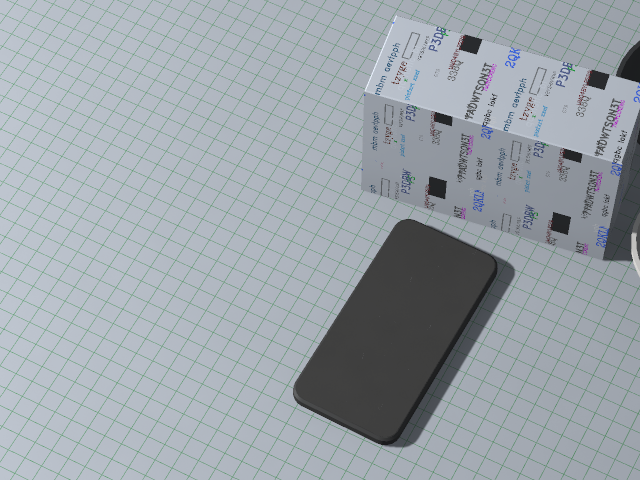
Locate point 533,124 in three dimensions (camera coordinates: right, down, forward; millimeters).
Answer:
(126, -68, 1324)

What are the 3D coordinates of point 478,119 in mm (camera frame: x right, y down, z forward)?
(94, -71, 1326)

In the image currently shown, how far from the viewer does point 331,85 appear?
57.94 inches

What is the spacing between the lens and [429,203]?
4.638 ft

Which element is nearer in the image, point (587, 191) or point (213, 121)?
point (587, 191)

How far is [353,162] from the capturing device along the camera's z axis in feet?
4.72

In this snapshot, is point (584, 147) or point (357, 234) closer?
point (584, 147)

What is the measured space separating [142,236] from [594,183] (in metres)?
0.29

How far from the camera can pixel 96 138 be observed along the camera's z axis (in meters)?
1.45

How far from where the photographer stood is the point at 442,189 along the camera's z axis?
139.5cm

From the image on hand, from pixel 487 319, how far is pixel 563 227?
74 mm

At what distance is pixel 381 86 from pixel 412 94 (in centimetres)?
1.9

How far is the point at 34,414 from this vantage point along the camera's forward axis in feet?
4.40

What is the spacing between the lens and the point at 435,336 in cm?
136.2

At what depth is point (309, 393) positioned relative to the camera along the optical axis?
1.34m

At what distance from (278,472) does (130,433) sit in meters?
0.09

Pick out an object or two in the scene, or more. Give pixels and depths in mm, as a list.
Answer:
- box (499, 136): 1328 mm
